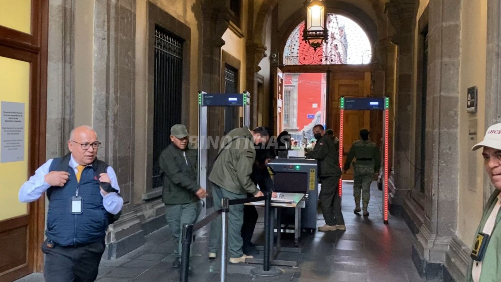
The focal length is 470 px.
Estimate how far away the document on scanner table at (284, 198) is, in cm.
571.5
